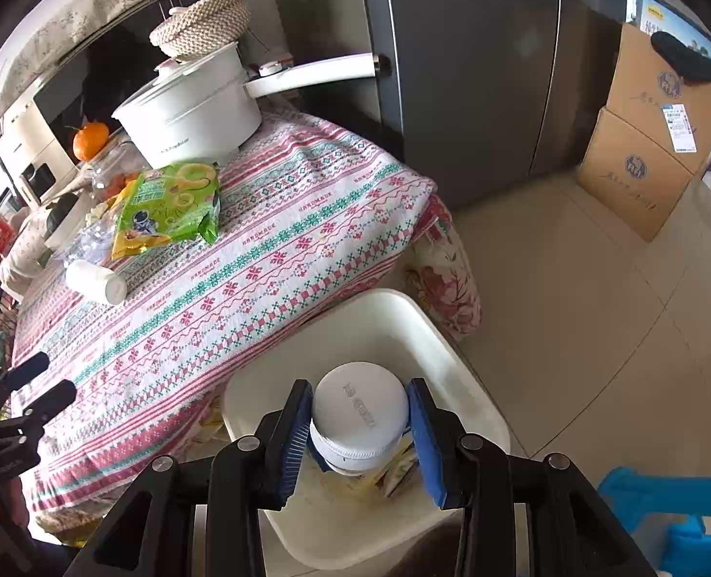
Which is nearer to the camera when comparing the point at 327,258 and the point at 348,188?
the point at 327,258

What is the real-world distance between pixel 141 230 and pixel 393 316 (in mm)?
317

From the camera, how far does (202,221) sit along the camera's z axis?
0.302 m

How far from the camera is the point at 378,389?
0.364ft

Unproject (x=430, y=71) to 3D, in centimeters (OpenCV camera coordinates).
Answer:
(11.1, -33.6, 35.8)

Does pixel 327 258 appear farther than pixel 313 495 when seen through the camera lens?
No

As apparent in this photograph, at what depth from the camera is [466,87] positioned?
0.401 m

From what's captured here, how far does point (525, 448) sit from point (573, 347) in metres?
0.230

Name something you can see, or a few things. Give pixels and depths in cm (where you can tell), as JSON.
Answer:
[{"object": "blue stool", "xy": [673, 537]}, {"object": "white trash bin", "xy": [411, 342], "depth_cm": 32.3}, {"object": "white labelled bottle", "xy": [359, 419], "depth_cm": 10.6}, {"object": "fridge", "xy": [480, 68], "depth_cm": 37.5}]

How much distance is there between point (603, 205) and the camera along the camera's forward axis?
26.14 inches

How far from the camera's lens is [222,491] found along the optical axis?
0.172 feet

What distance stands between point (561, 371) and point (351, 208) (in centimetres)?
49.1

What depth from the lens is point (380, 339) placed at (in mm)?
363

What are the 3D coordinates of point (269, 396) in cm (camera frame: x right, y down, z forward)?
(-10.0, 12.4, 31.8)

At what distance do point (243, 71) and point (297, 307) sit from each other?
0.408m

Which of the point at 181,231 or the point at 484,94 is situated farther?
the point at 484,94

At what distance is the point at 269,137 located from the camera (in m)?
0.430

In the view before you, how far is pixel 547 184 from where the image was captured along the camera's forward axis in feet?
2.386
